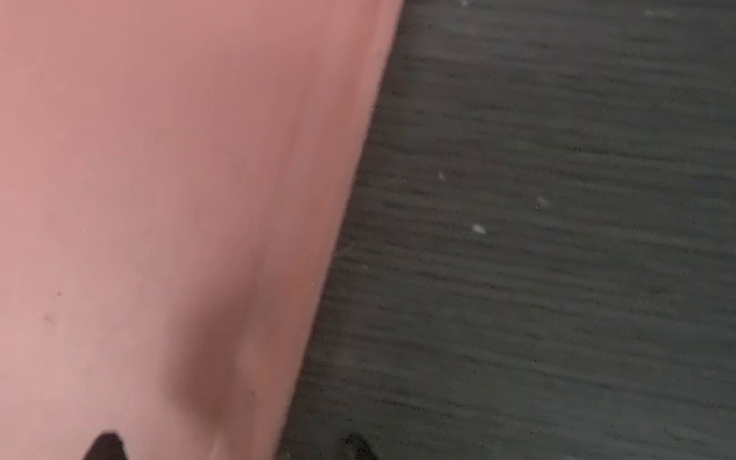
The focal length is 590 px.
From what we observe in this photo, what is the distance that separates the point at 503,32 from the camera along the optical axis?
10.2cm

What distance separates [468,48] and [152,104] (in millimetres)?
54

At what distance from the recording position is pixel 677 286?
0.376 feet

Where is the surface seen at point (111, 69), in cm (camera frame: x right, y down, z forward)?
(-4.3, -2.5, 9.1)

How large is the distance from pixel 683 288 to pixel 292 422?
7.0cm

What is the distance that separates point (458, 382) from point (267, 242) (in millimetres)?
41

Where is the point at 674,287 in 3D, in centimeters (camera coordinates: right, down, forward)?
(4.9, 0.7, 11.5)

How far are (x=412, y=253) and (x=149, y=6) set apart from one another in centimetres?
6.1

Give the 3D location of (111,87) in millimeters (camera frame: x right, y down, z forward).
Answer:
(-44, -22, 92)

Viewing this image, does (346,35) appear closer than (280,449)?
Yes

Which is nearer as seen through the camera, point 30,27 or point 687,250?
point 30,27

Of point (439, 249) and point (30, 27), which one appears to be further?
point (439, 249)

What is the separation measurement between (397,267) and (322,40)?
0.132 feet

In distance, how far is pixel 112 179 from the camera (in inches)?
3.82

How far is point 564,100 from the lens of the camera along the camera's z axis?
0.348 feet

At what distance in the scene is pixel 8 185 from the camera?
0.10m

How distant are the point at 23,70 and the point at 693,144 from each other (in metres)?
0.11

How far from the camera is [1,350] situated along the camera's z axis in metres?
0.10

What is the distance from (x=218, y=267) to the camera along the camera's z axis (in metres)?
0.10

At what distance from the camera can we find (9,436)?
0.11 m

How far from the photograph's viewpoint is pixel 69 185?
96 millimetres
